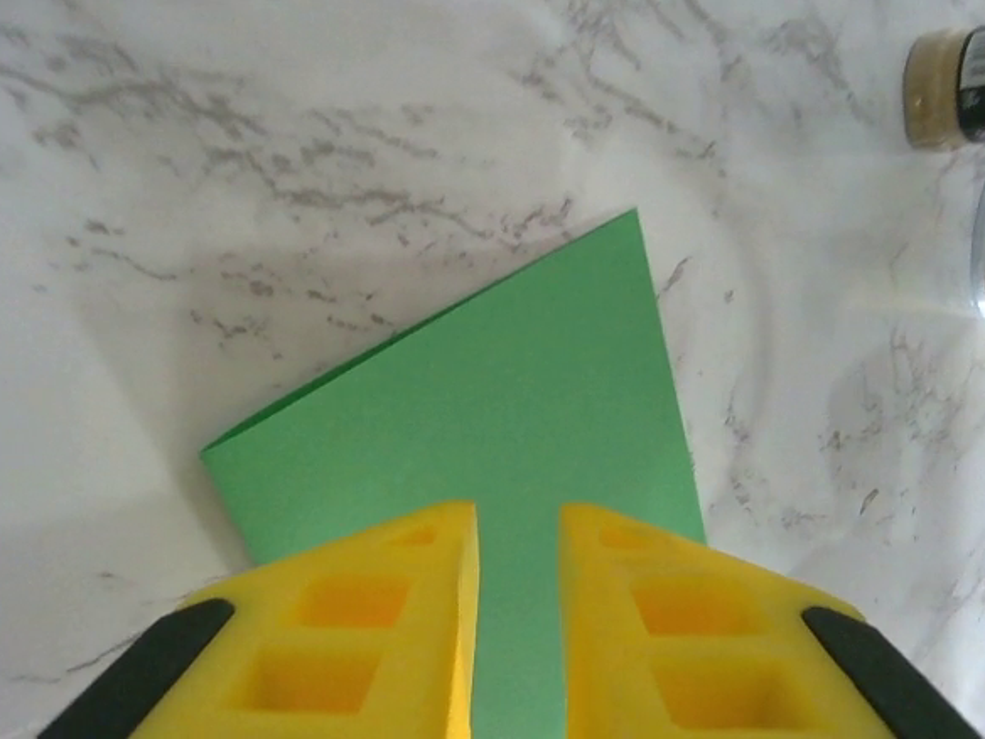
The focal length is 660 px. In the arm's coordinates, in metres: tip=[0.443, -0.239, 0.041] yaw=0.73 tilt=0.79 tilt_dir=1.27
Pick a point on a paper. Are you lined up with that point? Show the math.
Paper: at (523, 402)
Where the gripper would land if lowered vertically: (417, 482)
Error right in the image: about 0.025 m
Error up in the image: about 0.011 m
Image right, in the arm's axes = (cos(yaw), sin(yaw)) = (cos(0.73), sin(0.73)) = (0.745, 0.667)
Image up, in the arm's axes = (-sin(yaw), cos(yaw)) = (-0.667, 0.745)
Move = error right * image right + error up * image up = 0.025 * (0.745, 0.667) + 0.011 * (-0.667, 0.745) = (0.011, 0.025) m
New position = tip + move = (0.443, -0.239) + (0.011, 0.025) = (0.454, -0.214) m
Distance to move = sqrt(0.011^2 + 0.025^2) = 0.027 m
Lined up (within 0.02 m)? 0.027 >= 0.02, so no
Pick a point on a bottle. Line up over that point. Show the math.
Bottle: at (980, 85)
Where the gripper would land if lowered vertically: (417, 482)
Error right in the image: about 0.184 m
Error up in the image: about 0.090 m
Image right, in the arm's axes = (cos(yaw), sin(yaw)) = (cos(0.73), sin(0.73)) = (0.745, 0.667)
Image up, in the arm's axes = (-sin(yaw), cos(yaw)) = (-0.667, 0.745)
Move = error right * image right + error up * image up = 0.184 * (0.745, 0.667) + 0.090 * (-0.667, 0.745) = (0.077, 0.190) m
New position = tip + move = (0.443, -0.239) + (0.077, 0.190) = (0.520, -0.049) m
Distance to move = sqrt(0.077^2 + 0.190^2) = 0.205 m
Already lined up (within 0.02 m)? 0.205 >= 0.02, so no
